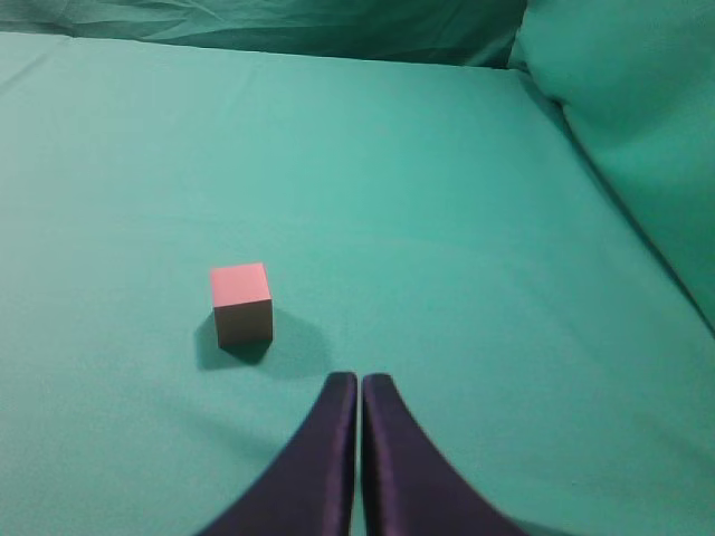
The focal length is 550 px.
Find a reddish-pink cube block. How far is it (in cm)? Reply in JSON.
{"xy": [241, 293], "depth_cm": 28.9}
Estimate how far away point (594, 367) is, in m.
0.303
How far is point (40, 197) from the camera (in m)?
0.395
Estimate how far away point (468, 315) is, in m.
0.329
